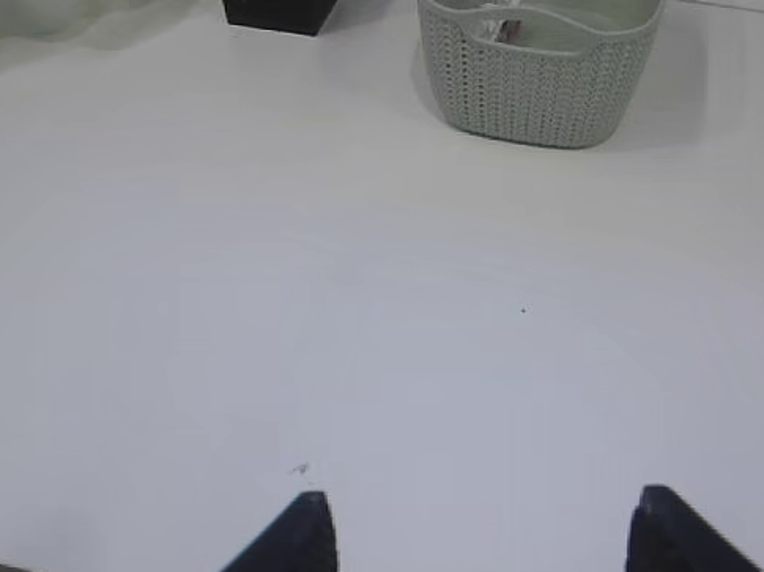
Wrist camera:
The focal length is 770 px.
To grasp the basket near (536,71), the jaws have to slide right.
Seen from the camera, the basket near (536,71) lies at a depth of 46.7 centimetres.
In the camera picture, the vertical way to aim at the basket near (536,71) is up.
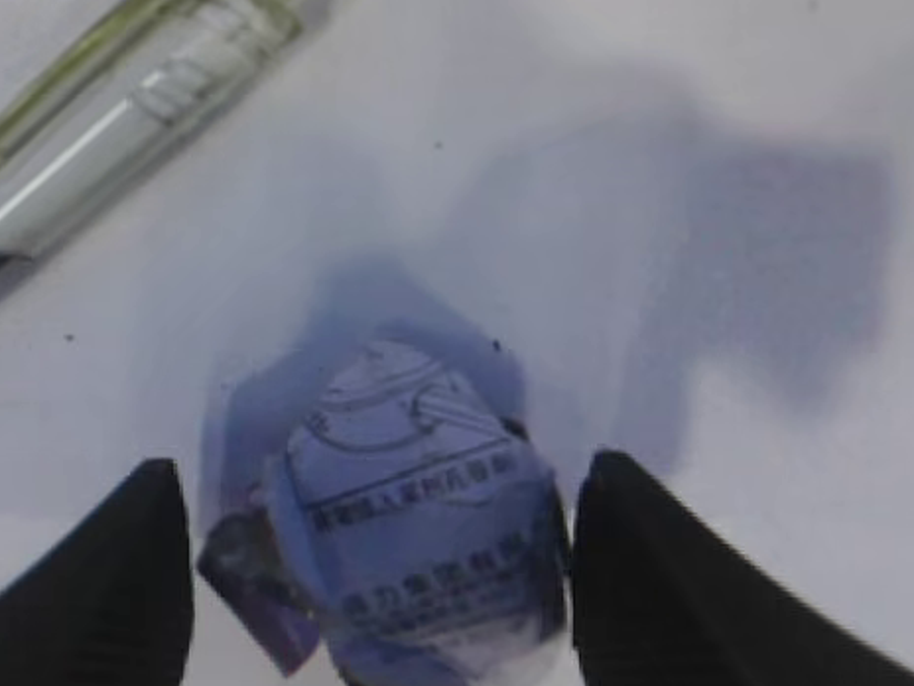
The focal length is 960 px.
To grasp the green pen near (50,190), the jaws have to slide left.
Seen from the camera, the green pen near (50,190) lies at a depth of 11.1 centimetres.
In the camera picture, the vertical way to aim at the green pen near (50,190) is up.
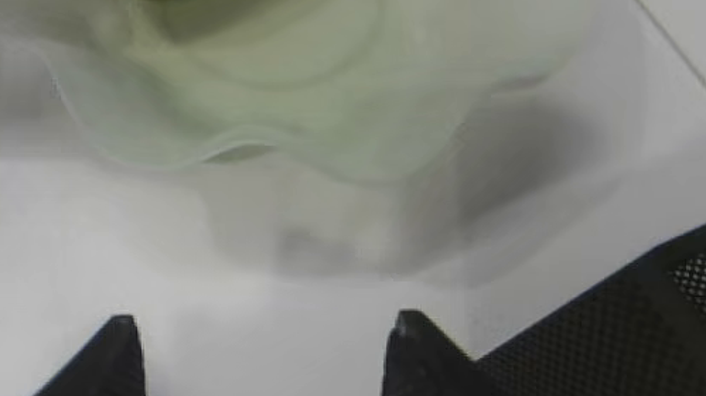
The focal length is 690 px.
To grasp the plate near (378,86), the jaws have to slide right.
Seen from the camera, the plate near (378,86) lies at a depth of 26.4 centimetres.
